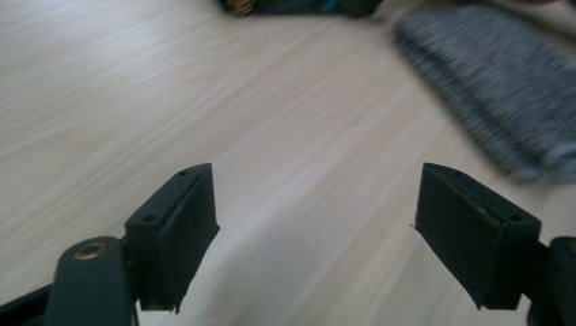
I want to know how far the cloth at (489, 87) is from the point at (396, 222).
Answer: 11.9 cm
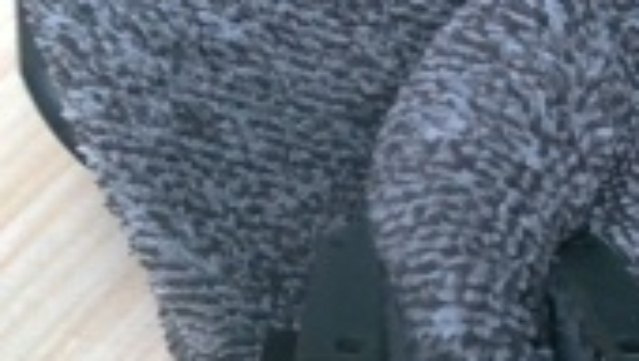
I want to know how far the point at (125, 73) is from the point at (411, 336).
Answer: 4.8 cm
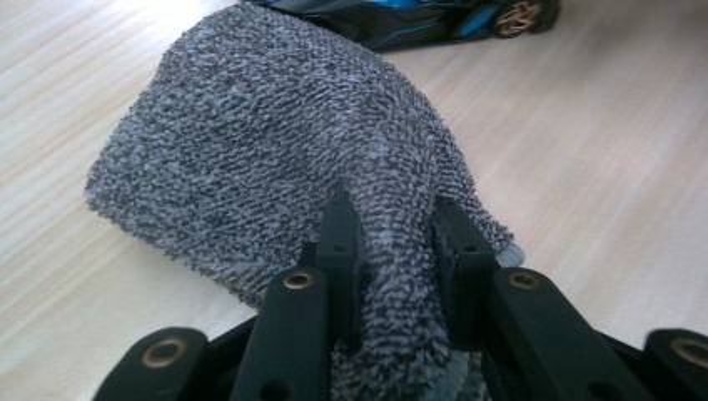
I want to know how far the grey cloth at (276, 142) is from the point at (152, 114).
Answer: 3.3 cm
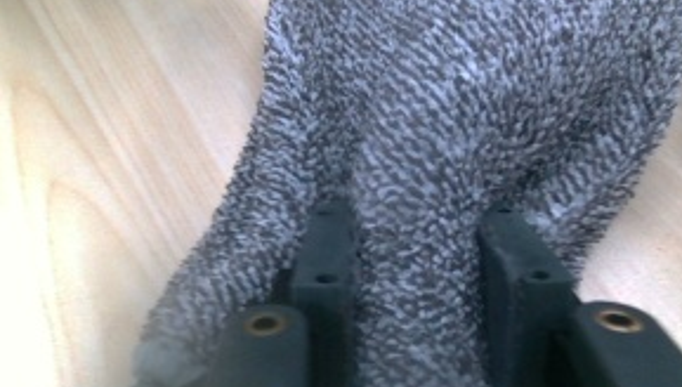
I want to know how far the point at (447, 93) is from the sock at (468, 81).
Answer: 0.4 cm
